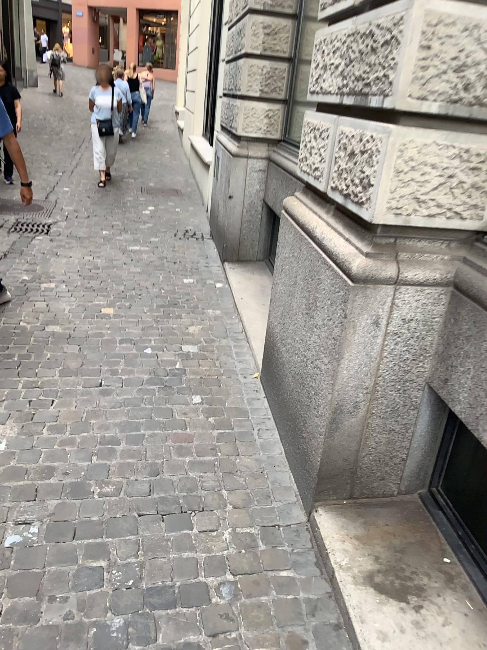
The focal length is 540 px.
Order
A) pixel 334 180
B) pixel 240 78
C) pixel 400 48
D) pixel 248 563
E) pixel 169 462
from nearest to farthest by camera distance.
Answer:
pixel 400 48
pixel 248 563
pixel 334 180
pixel 169 462
pixel 240 78

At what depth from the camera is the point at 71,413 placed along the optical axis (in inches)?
96.7

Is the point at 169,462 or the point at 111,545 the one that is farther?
the point at 169,462

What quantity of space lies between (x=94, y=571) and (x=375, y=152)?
5.00 feet

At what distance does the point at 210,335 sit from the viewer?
3.39 m

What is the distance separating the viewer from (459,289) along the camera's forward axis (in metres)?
1.63

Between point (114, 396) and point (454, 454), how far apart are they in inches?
61.3

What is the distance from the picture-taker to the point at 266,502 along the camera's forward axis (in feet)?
6.62

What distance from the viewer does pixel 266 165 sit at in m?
4.56

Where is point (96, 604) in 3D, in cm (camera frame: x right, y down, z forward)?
(-42, 82, 156)

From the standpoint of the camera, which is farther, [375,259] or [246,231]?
[246,231]

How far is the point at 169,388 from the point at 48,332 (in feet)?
3.19

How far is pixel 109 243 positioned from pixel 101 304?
1.30 meters

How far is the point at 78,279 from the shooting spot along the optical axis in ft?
13.3

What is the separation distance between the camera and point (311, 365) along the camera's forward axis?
1.93m

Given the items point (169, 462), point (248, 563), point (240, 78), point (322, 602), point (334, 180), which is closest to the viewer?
point (322, 602)

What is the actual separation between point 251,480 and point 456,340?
3.21 ft

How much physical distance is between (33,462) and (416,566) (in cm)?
144

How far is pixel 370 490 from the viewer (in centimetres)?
196

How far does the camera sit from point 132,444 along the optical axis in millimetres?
2289

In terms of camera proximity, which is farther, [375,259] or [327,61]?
[327,61]

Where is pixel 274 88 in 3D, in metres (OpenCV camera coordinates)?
(0.26, -1.92, 4.54)

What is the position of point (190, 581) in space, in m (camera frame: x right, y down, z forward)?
(-0.16, 0.81, 1.66)
